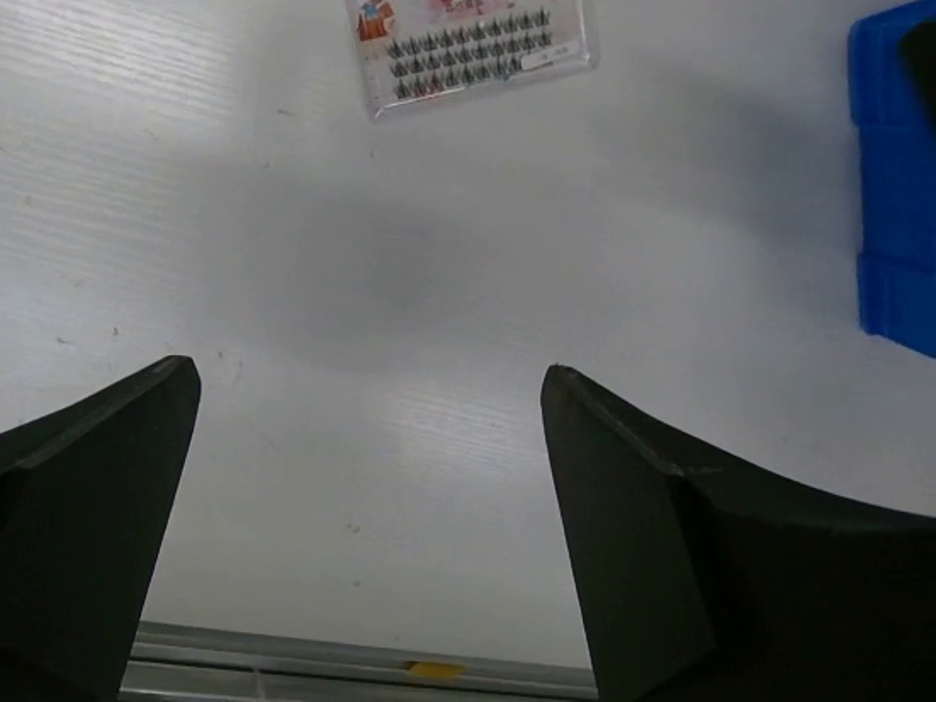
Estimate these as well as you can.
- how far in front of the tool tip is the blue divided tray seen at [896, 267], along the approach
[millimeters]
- Roughly 170 mm.
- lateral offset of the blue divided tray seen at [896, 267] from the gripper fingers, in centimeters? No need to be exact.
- It's 29 cm to the right.
